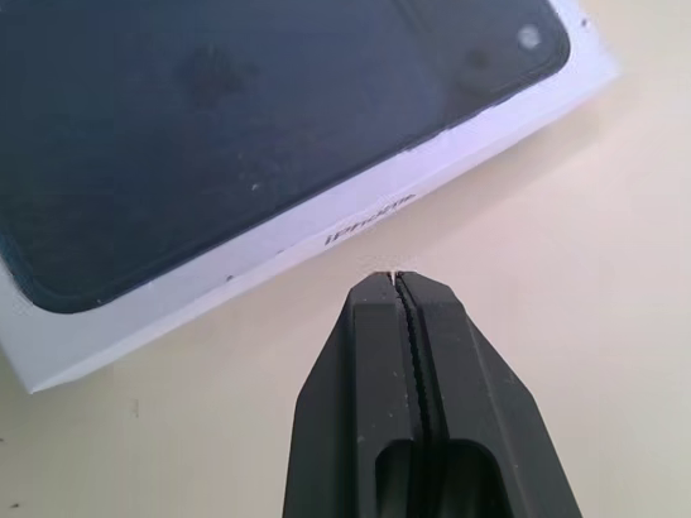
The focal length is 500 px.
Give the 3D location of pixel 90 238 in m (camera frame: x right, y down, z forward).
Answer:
(-0.056, -0.005, 0.110)

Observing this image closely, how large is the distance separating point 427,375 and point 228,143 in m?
0.078

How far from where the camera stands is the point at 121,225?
0.111m

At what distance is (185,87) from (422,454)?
9.9 centimetres

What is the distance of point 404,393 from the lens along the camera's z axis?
0.208ft

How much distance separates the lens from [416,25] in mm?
136

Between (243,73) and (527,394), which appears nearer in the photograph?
(527,394)

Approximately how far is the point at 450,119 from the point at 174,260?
8.0cm

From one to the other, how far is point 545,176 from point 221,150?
0.114 meters

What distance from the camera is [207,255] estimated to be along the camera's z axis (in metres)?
0.114

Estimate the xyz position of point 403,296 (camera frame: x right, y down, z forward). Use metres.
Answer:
(0.010, 0.006, 0.083)

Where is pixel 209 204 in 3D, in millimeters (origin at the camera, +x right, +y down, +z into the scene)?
(-32, -13, 115)

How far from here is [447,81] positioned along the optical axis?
0.447 ft

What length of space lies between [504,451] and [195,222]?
8.3 centimetres

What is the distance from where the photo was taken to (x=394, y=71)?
0.132 meters

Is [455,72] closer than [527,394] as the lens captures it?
No

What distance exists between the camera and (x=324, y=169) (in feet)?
0.403

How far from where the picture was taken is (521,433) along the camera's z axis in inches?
2.48

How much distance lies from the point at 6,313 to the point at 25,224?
0.020 m

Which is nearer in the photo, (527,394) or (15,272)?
(527,394)

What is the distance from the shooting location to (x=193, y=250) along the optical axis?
0.113 m
